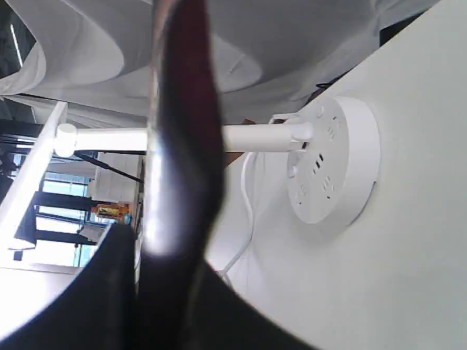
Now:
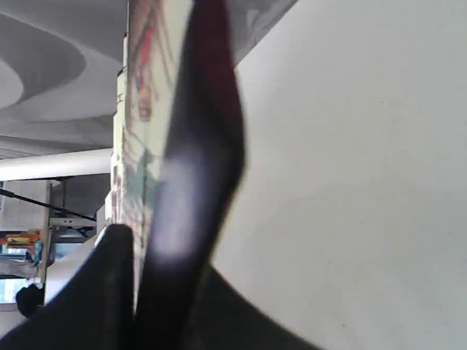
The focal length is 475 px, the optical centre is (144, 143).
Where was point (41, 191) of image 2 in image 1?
[133, 166]
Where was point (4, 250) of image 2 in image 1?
[93, 218]
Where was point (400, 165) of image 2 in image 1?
out of view
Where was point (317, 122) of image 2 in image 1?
out of view
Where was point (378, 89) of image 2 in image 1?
out of view
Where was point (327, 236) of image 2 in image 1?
out of view
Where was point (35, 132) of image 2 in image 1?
[131, 106]
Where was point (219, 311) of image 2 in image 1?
on the gripper
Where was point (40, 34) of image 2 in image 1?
[145, 8]
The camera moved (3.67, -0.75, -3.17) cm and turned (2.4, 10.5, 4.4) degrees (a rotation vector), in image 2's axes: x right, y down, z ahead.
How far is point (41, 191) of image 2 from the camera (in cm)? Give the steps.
Match in image 1: (133, 166)
Lens distortion: small
Without the rotation = (133, 166) rotated by (-2.4, -10.5, -4.4) degrees = (47, 191)
Shift in x = 47 − 41 = 6 px, too small to triangulate
Depth by eye ≈ 280.4 cm
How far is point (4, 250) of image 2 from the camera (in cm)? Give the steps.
Match in image 1: (93, 218)
Lens distortion: small
Without the rotation = (93, 218) rotated by (-2.4, -10.5, -4.4) degrees = (9, 249)
Shift in x = 9 − 4 = 5 px, too small to triangulate
Depth by eye ≈ 302.6 cm
